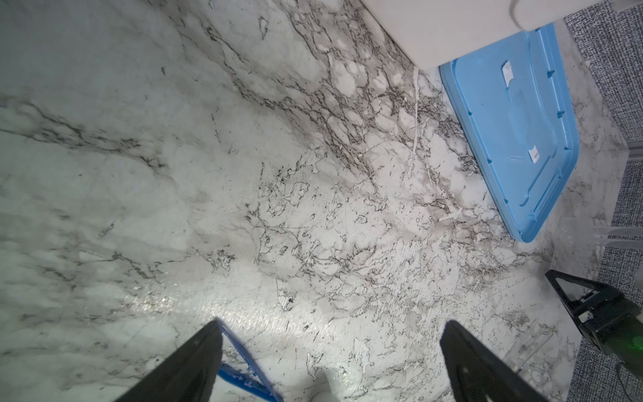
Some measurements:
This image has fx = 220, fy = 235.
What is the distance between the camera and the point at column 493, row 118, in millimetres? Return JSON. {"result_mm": 324}
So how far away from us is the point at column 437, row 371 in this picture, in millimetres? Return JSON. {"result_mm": 323}
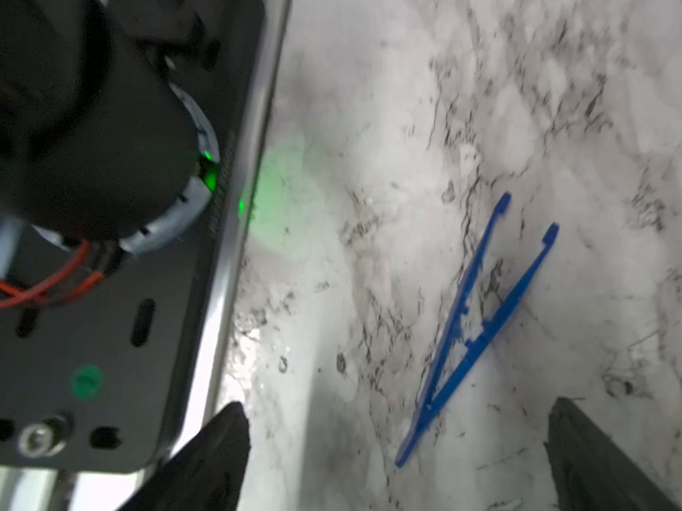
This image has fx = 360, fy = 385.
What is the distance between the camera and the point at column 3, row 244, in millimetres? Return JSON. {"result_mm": 162}
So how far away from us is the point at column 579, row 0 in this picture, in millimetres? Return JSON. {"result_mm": 168}
